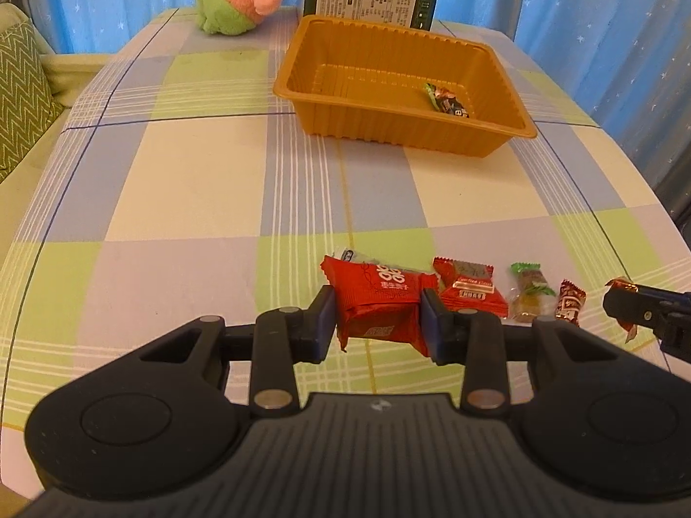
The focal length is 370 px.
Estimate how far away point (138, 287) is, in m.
0.232
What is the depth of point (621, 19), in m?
0.723
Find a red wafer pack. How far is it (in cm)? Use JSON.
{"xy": [377, 297], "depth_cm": 14.3}
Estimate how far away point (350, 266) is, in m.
0.156
